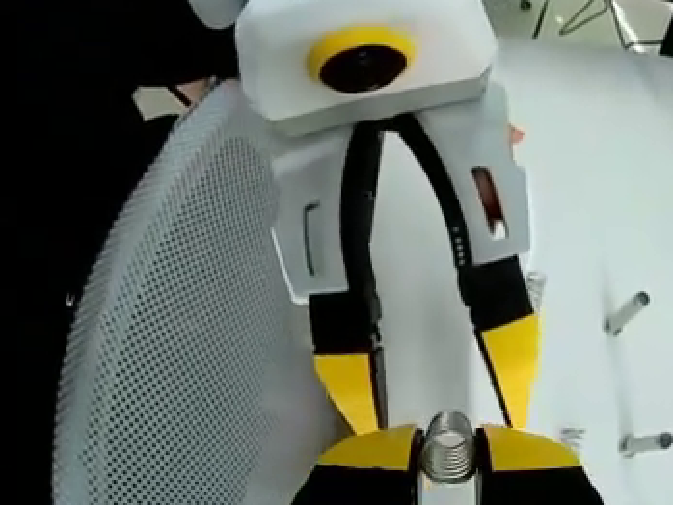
- The surface at 213,369 is how far from the camera? Reply in plain English.
- Measured from the camera, the surface at 213,369 is 237 mm away.
- Which is at less depth: the surface at 463,91 or the surface at 538,394? Reply in plain English.
- Of the surface at 463,91 and the surface at 538,394, the lower depth value goes to the surface at 463,91.
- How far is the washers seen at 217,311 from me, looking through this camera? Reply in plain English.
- I can't spot any washers.
- Point to a spring, then give the depth in mm.
- 448,446, 104 mm
